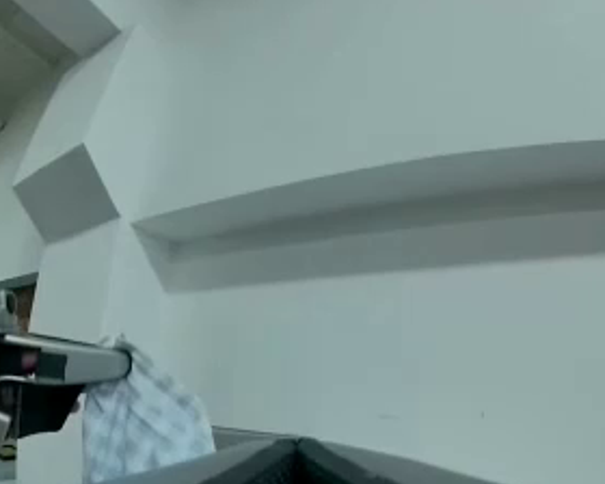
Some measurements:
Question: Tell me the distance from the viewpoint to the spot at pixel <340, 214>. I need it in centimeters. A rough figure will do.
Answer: Approximately 74 centimeters.

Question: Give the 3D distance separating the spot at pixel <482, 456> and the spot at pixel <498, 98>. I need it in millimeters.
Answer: Estimated: 649 millimeters.

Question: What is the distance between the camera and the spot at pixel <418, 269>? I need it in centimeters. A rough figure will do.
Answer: Depth: 63 centimeters.

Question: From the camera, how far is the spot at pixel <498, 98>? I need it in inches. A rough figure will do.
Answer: 21 inches.

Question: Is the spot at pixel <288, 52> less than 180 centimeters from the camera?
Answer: yes

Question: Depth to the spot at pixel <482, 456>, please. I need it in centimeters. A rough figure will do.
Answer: Close to 46 centimeters.

